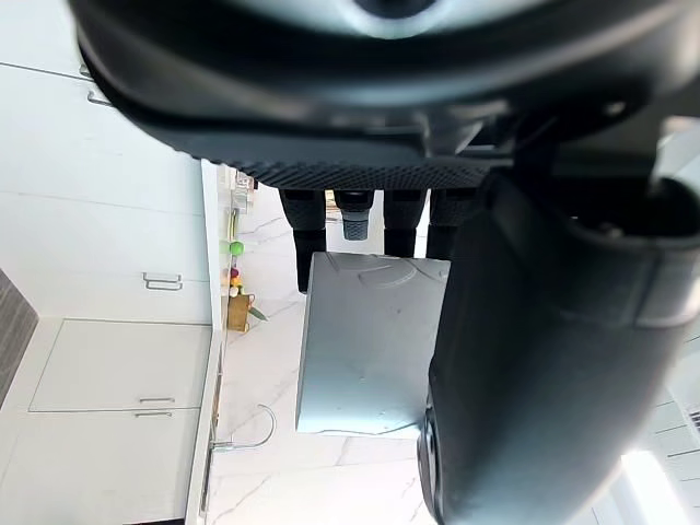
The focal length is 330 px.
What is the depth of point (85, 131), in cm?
86.7
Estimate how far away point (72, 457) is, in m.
1.21
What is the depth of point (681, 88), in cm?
4.0
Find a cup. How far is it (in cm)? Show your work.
Position in the image: (366, 340)
Opposite edges: (357, 432), (382, 257)
Apparent span = sqrt((382 - 357)^2 + (432 - 257)^2) = 177 px
Actual span: about 6.0 cm
Depth = focal length * actual span / apparent span = 330 * 6.0 / 177 = 11.2 cm
